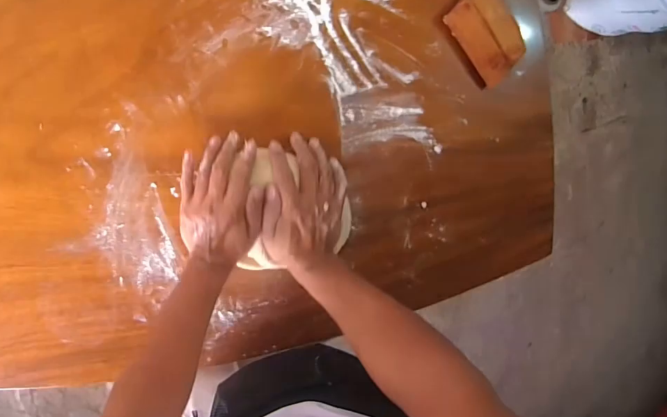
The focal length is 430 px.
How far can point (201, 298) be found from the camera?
1.467ft

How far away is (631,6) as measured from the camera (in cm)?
116.2

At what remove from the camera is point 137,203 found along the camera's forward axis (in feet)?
1.695

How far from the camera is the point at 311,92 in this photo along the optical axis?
53.8 centimetres

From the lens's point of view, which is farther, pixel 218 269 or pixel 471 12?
pixel 471 12

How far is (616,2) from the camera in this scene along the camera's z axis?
122.8 cm

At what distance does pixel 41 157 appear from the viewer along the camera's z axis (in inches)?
18.43

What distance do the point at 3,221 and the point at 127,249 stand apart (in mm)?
193

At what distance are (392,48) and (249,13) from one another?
199mm

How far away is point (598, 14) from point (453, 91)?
129.5 centimetres

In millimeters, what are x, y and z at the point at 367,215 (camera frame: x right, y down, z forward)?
(49, 10, 612)

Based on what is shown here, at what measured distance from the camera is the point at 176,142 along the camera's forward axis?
0.511 meters

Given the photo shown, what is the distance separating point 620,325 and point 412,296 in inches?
89.60

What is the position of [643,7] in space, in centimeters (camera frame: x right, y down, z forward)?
(114.8, -64.3, 110.2)

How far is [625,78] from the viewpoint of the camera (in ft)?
5.595

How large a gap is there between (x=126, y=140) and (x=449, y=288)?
560 millimetres

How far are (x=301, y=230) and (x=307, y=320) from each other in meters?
0.189

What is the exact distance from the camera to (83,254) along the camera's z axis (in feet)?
1.697

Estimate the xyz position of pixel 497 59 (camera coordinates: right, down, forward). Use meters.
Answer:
(0.253, -0.213, 0.583)
